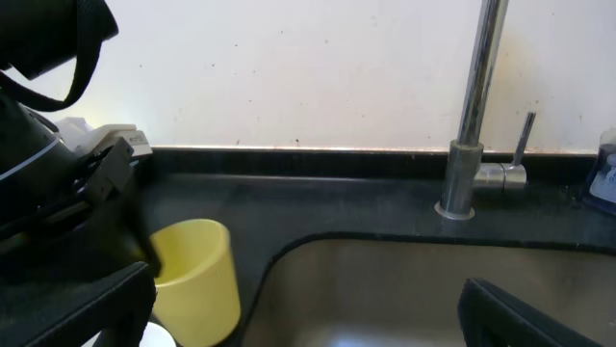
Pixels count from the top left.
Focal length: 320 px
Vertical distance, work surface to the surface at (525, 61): 0.171m
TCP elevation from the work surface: 0.165m
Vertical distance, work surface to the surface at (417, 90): 0.136m
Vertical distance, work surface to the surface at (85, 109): 0.108m
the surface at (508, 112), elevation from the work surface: 0.102m
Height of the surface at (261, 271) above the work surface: 0.000m
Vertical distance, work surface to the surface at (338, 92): 0.133m
